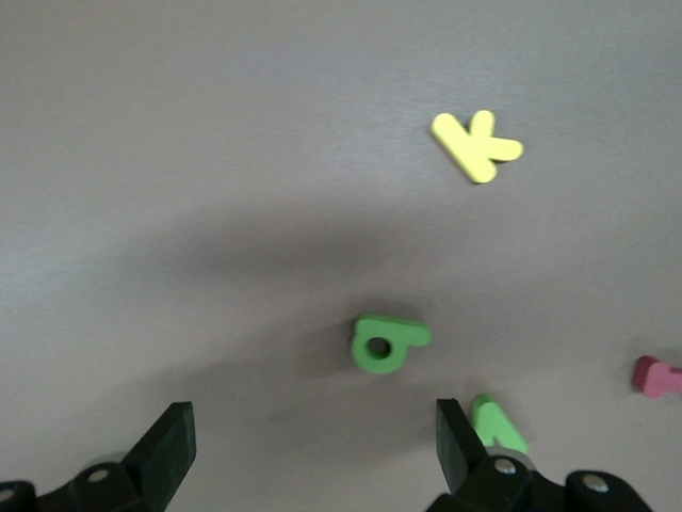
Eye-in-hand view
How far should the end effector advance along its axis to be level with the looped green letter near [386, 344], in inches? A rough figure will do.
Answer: 1
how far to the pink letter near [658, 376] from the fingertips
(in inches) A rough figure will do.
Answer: 6
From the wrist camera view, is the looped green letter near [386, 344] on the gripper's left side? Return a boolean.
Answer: false
